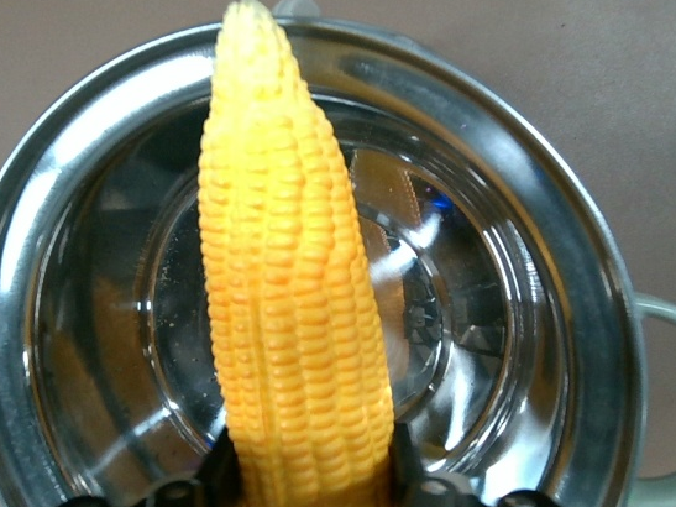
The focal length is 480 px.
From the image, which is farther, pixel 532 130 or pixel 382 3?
pixel 382 3

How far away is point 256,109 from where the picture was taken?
12.8 cm

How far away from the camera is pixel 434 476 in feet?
0.384

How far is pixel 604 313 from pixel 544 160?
51 mm

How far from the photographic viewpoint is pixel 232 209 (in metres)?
0.130

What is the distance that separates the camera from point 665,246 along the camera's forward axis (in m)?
0.249

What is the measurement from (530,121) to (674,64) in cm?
7.5

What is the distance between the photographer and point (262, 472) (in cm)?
13.5

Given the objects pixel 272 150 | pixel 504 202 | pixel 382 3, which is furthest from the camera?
pixel 382 3

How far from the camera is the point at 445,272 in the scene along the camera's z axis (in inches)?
8.57

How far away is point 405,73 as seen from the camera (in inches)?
5.76

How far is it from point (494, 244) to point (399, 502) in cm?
10.7

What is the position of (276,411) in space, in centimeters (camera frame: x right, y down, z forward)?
(-1.7, 4.4, 13.2)

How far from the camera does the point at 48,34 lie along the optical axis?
30.5cm

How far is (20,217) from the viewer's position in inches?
6.58

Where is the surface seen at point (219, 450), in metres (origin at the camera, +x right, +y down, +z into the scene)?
(-0.034, 0.057, 0.136)

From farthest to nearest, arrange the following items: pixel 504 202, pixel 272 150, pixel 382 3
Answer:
pixel 382 3 > pixel 504 202 > pixel 272 150

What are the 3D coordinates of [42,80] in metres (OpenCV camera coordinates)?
(-0.186, -0.108, 0.307)

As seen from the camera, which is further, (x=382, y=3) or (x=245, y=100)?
(x=382, y=3)

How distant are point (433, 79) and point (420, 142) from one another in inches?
1.37

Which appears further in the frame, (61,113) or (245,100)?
(61,113)

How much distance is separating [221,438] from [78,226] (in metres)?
0.101

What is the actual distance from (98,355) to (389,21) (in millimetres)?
223
